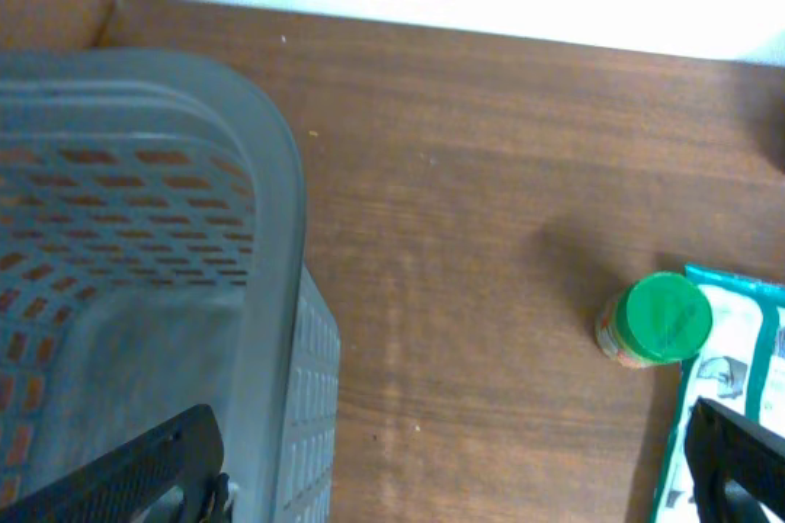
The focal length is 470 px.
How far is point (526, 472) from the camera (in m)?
0.398
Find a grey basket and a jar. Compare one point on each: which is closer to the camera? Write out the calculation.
Grey basket: pixel (159, 311), depth ≈ 41.4 cm
Jar: pixel (653, 326), depth ≈ 35.3 cm
Depths: 35.3 < 41.4
Closer to the camera: jar
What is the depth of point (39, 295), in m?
0.354
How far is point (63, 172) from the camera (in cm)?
23.6
